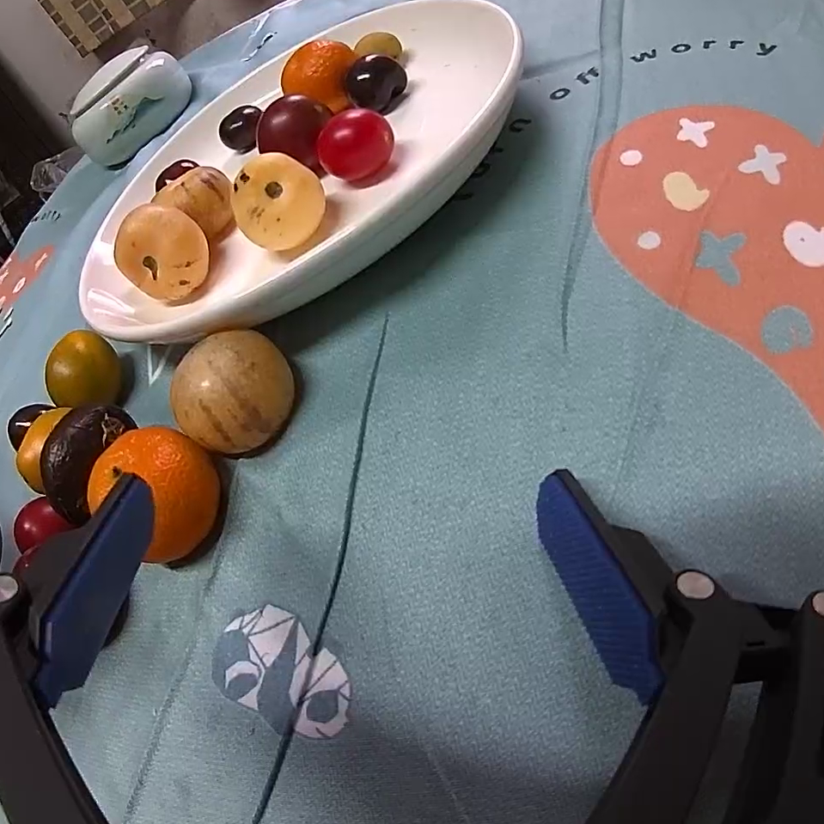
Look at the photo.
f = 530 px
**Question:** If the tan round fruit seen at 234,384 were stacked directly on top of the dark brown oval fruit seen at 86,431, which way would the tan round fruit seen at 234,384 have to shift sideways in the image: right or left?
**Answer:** Left

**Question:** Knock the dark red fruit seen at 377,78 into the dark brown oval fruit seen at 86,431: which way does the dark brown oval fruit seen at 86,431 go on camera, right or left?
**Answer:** Left

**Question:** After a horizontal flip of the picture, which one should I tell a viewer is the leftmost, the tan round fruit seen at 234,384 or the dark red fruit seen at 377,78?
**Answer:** The dark red fruit

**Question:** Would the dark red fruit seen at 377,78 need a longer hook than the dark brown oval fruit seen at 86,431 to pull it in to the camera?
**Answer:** Yes

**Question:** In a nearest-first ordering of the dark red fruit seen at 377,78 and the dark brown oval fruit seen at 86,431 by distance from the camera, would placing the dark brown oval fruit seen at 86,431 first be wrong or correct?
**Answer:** Correct

